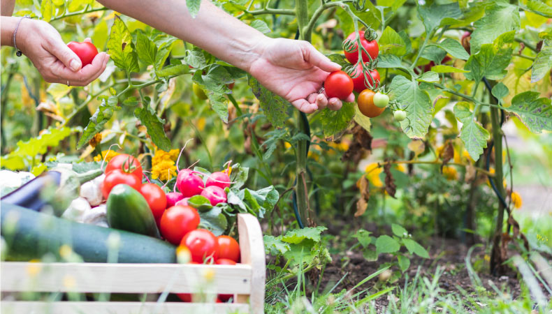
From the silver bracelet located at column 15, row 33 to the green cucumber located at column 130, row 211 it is 0.41 m.
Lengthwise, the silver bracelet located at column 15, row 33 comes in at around 0.06 m.
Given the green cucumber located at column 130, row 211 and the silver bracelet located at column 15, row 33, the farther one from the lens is the silver bracelet.
